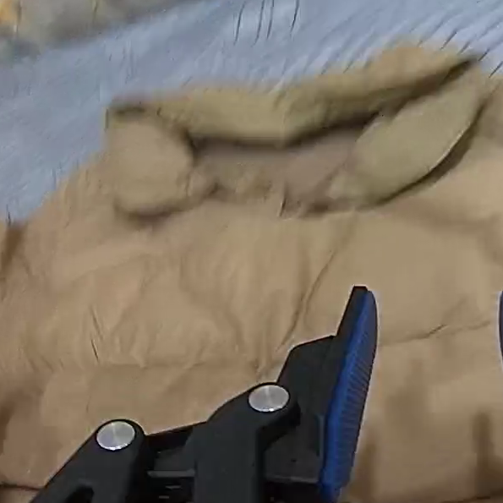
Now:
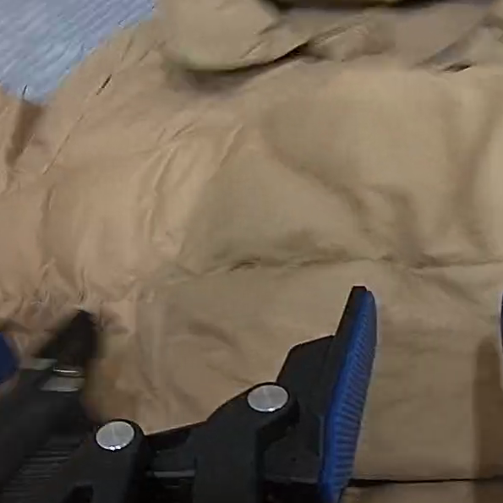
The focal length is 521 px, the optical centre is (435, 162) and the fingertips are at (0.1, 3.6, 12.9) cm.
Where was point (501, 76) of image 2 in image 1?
[349, 215]
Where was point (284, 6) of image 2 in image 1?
[199, 148]
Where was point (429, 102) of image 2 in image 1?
[291, 243]
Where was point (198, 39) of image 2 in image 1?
[132, 181]
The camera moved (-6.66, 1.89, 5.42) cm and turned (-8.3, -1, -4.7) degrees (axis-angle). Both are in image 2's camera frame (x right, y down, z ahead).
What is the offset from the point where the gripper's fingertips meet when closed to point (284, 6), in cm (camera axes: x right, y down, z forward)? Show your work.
Match in image 1: (199, 148)
Lens distortion: too large to triangulate
Estimated depth ≈ 28.7 cm
Right of the camera ≈ -8.9 cm
Down from the camera ≈ -9.2 cm
Offset = (right, down, depth) - fingertips = (-8.9, -9.2, 28.7) - (0.1, 3.6, 12.9) = (-9.0, -12.8, 15.8) cm
Between the fingers? no
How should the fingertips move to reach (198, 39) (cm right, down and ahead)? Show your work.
Match in image 1: (132, 181)
Lens distortion: too large to triangulate
Estimated depth ≈ 25.2 cm
Right of the camera ≈ -12.7 cm
Down from the camera ≈ -6.6 cm
Offset = (right, down, depth) - fingertips = (-12.7, -6.6, 25.2) - (0.1, 3.6, 12.9) = (-12.8, -10.2, 12.3) cm
Between the fingers? no
